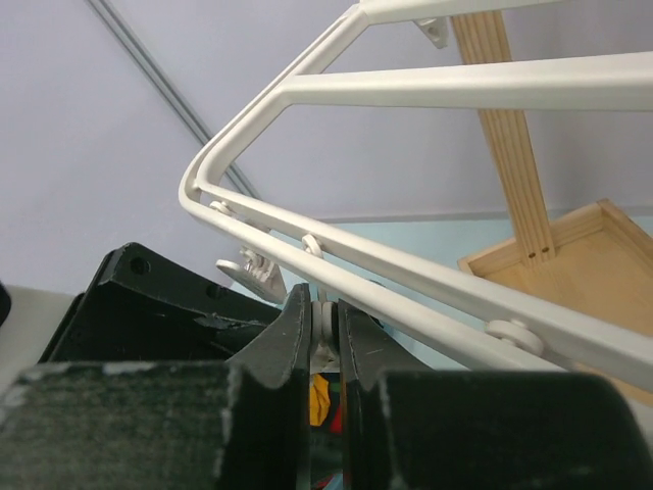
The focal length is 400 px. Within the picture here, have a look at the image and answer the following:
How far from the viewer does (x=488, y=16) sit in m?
0.39

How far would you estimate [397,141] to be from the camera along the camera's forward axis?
2.393 ft

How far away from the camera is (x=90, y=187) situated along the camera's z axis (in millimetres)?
768

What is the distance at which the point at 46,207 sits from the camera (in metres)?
0.71

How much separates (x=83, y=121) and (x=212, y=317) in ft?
2.53

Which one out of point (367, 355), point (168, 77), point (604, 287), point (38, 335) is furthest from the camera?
point (168, 77)

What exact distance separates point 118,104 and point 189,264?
1.231 ft

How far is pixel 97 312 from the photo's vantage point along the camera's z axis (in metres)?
0.16

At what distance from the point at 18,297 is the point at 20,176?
679 mm

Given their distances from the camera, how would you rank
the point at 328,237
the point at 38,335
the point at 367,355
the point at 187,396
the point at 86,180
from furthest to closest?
the point at 86,180 > the point at 38,335 > the point at 328,237 > the point at 367,355 > the point at 187,396

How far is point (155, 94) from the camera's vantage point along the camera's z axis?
86.9 centimetres

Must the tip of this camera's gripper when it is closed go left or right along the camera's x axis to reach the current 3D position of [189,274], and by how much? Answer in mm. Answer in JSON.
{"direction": "left", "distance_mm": 61}

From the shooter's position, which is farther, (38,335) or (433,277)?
(38,335)

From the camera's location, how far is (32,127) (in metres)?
0.69

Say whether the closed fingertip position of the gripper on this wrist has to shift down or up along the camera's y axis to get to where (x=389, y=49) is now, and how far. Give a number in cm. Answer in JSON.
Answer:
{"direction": "up", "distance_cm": 31.7}

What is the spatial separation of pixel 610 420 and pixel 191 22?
0.86 m

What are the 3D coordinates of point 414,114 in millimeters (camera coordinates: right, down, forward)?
(140, -223, 669)

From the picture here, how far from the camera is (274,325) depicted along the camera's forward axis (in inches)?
4.08

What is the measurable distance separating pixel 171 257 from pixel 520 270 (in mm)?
725

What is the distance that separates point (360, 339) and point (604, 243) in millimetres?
634

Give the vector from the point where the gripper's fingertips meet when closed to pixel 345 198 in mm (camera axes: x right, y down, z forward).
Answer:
(34, -131, 779)

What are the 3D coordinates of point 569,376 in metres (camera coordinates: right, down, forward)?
(0.021, 0.011, 0.034)

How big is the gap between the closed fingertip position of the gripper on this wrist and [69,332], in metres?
0.10

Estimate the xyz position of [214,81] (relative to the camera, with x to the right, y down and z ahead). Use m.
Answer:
(-0.239, -0.342, 0.815)

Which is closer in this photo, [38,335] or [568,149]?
[38,335]

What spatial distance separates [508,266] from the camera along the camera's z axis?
25.19 inches

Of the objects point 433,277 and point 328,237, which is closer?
point 433,277
